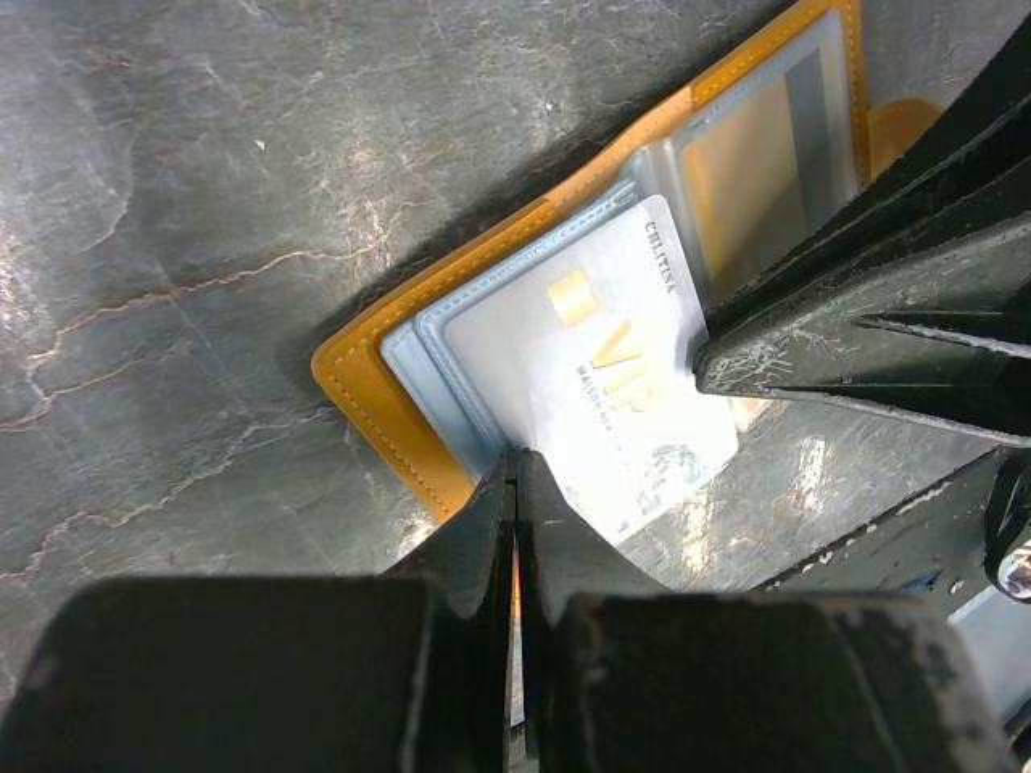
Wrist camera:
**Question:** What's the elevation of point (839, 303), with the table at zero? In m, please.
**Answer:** 0.045m

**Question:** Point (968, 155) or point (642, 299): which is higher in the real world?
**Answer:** point (968, 155)

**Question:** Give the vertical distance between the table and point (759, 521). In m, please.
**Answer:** 0.000m

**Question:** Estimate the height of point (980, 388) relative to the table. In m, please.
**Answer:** 0.060m

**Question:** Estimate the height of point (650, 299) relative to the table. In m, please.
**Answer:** 0.016m

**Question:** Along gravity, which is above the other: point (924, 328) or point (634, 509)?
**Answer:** point (924, 328)

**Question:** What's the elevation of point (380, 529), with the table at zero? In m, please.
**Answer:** 0.000m

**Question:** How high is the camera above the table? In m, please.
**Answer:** 0.122m

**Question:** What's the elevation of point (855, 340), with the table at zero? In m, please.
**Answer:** 0.045m

